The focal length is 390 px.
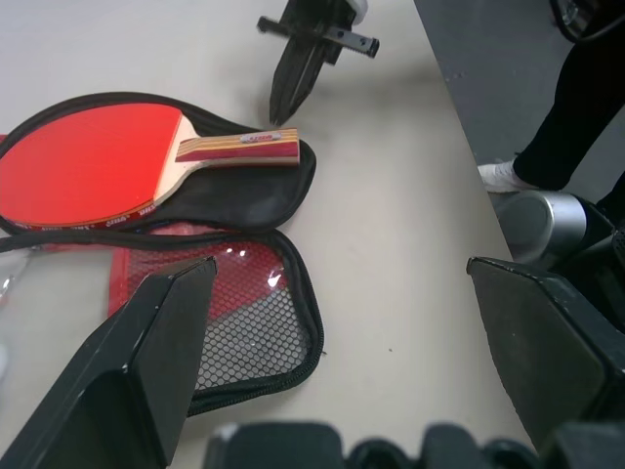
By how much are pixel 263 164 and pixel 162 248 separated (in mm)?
100

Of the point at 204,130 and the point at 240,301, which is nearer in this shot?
the point at 240,301

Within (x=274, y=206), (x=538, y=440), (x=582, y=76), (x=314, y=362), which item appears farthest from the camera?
(x=582, y=76)

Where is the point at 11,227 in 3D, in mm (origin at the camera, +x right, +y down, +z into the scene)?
(-218, -7, 276)

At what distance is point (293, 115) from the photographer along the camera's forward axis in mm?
346

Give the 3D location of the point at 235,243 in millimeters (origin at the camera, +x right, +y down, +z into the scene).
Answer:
(-51, 4, 258)

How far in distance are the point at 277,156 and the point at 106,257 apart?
0.467ft

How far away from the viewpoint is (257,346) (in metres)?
0.223

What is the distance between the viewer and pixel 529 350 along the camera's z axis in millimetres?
76

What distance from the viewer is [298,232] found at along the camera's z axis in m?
0.273

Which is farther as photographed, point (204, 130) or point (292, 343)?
point (204, 130)

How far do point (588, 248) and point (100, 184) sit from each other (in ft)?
1.292

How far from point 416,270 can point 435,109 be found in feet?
0.556

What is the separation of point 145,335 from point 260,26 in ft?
1.130

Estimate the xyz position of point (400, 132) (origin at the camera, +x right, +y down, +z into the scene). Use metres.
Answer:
(0.077, -0.090, 0.329)

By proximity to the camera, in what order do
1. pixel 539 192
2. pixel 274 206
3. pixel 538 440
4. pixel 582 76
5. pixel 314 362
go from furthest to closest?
1. pixel 582 76
2. pixel 539 192
3. pixel 274 206
4. pixel 314 362
5. pixel 538 440

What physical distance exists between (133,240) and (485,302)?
0.743ft

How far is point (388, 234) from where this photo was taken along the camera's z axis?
27.0 cm

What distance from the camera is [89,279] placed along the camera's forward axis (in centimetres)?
25.9

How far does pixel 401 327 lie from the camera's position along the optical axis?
231 mm

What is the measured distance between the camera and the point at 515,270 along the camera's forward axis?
0.084m

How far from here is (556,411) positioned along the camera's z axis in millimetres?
68
